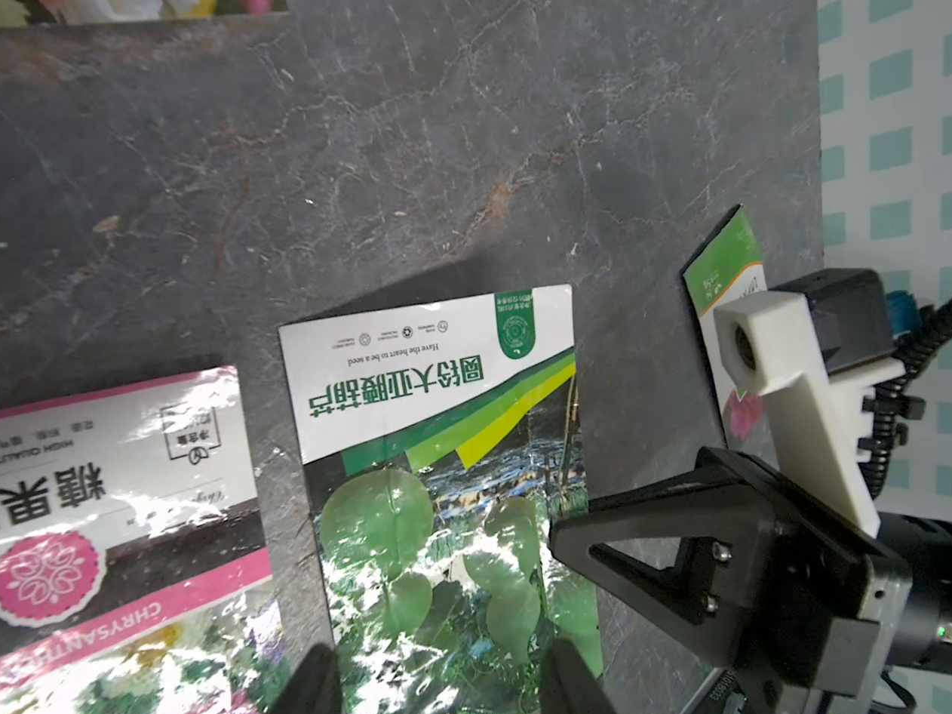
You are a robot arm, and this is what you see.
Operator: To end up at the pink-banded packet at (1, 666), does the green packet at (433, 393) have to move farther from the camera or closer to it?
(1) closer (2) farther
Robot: (1)
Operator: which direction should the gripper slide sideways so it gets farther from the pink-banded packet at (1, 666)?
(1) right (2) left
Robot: (1)
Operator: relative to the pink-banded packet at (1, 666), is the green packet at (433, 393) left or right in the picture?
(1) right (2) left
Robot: (1)
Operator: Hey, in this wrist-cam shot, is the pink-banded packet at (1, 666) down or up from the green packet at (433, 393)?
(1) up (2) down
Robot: (2)
